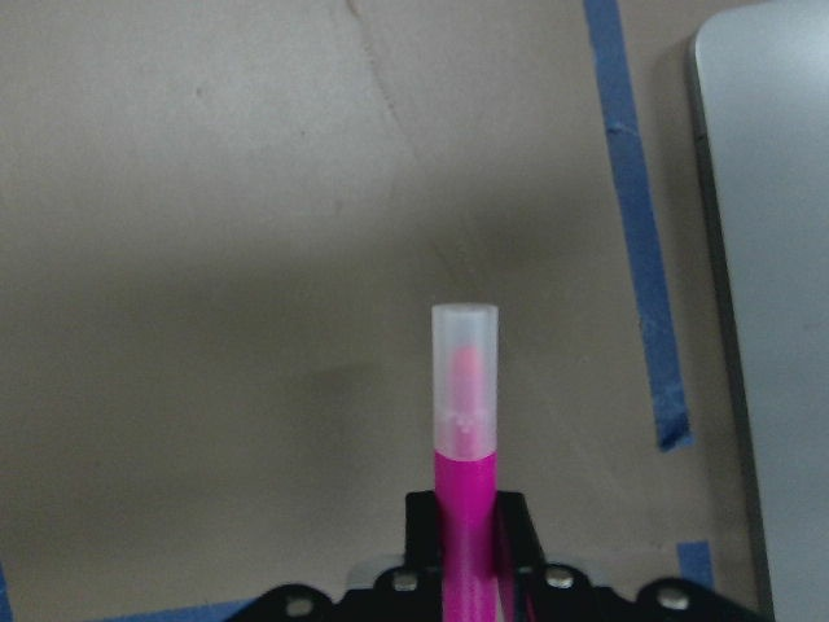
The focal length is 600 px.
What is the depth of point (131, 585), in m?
0.21
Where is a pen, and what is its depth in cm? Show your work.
Location: (464, 329)
Opposite edges: (435, 463), (495, 463)
Size in the image = 495 - 435 = 60 px
Actual size ≈ 1.5 cm
Depth = focal length · actual size / size in the image = 600 · 1.5 / 60 = 15.0 cm
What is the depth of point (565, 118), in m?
0.18
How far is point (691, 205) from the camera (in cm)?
18.4
